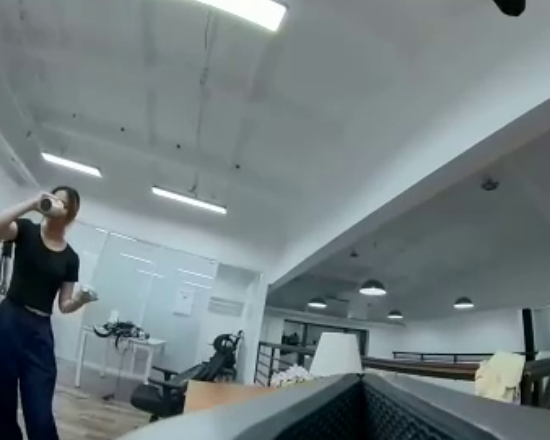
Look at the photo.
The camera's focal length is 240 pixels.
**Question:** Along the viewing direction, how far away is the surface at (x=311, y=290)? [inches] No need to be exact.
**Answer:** 264 inches

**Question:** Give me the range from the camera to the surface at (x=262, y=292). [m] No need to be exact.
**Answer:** 4.99 metres

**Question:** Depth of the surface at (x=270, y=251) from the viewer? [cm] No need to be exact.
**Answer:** 534 centimetres

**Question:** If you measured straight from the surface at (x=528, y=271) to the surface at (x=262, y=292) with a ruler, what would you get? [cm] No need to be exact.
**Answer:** 584 centimetres

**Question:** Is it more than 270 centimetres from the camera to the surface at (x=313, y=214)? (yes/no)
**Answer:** yes

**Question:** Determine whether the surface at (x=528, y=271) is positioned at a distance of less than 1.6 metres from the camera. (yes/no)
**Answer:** no

